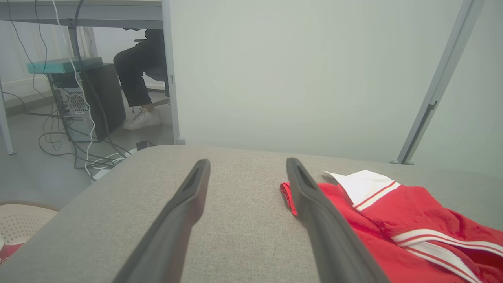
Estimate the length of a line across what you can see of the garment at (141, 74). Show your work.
True size ≈ 45.2 cm
Endpoints: (138, 43), (144, 104)
Apparent size = √((144 − 138)² + (104 − 43)²) = 61 px
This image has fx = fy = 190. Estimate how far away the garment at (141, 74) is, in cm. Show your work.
Distance = focal length × true size ÷ apparent size = 190 × 45.2 ÷ 61 = 140.8 cm
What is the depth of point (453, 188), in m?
0.419
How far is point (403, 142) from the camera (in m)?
0.800
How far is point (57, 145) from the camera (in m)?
1.277
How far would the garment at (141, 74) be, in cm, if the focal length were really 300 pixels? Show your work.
Distance = focal length × true size ÷ apparent size = 300 × 45.2 ÷ 61 = 222.3 cm
